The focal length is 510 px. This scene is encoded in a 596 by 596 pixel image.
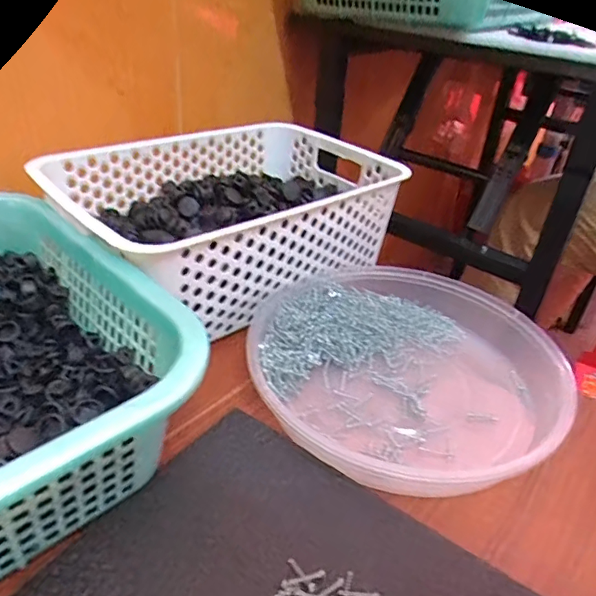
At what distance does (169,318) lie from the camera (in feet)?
0.979

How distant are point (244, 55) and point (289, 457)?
0.562m

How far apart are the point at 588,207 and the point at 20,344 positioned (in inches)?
28.28

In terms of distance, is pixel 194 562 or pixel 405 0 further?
pixel 405 0

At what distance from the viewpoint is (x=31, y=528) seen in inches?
9.84

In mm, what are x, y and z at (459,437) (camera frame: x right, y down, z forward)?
(113, 97, 359)

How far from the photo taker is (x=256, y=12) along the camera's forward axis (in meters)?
0.666

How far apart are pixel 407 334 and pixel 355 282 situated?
2.86 inches

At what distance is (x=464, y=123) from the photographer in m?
1.801

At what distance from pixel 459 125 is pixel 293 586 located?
1832 mm

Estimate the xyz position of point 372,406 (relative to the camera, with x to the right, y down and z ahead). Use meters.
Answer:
(0.055, 0.080, 0.381)

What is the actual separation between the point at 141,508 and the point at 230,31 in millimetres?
573

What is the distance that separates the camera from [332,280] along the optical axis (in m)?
0.479

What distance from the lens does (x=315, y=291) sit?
1.512 feet

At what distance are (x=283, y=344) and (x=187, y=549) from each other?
0.171m

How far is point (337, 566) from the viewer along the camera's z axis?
0.900ft

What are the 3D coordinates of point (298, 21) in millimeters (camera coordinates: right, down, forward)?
(1, -356, 663)

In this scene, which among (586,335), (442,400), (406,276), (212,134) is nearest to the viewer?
(442,400)

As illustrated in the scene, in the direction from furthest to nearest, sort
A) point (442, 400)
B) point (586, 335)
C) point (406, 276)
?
1. point (586, 335)
2. point (406, 276)
3. point (442, 400)

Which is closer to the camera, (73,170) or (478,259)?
(73,170)

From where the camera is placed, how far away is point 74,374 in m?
0.344

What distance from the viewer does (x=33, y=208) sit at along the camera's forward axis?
39.4 centimetres

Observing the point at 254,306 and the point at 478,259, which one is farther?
the point at 478,259
